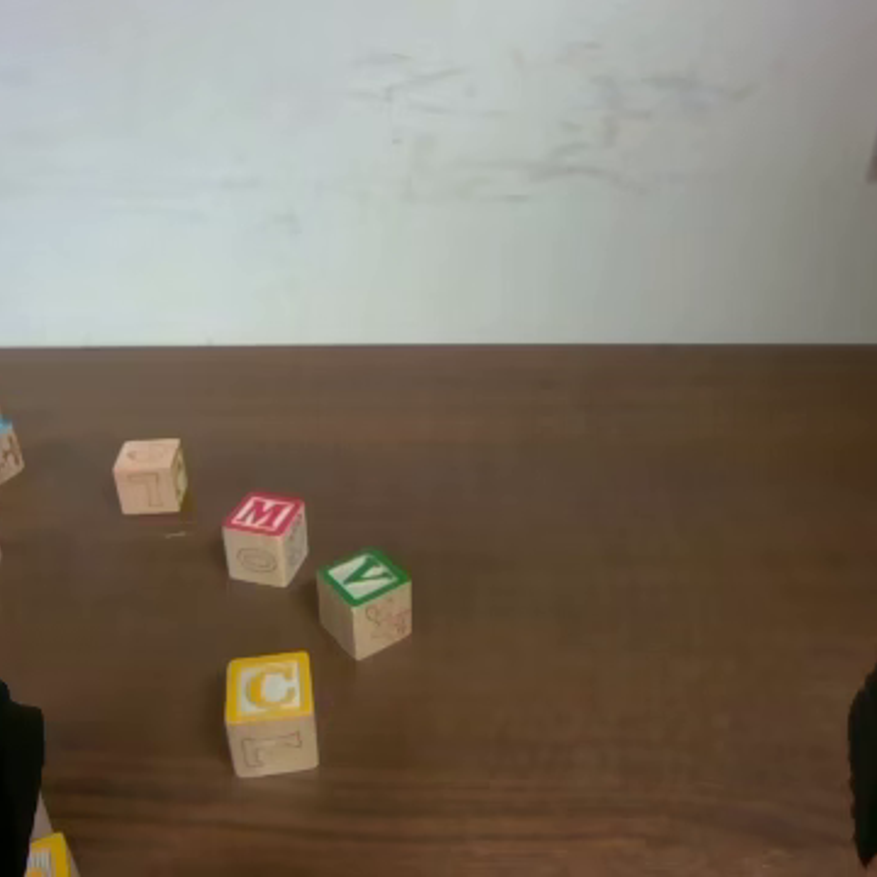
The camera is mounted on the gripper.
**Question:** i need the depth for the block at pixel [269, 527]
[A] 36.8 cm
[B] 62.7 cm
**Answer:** [A] 36.8 cm

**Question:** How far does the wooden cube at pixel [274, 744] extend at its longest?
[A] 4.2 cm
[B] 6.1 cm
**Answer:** [A] 4.2 cm

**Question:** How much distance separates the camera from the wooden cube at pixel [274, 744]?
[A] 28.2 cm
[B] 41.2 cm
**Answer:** [A] 28.2 cm

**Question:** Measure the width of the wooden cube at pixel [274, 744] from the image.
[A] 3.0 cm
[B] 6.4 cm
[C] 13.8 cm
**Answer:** [A] 3.0 cm

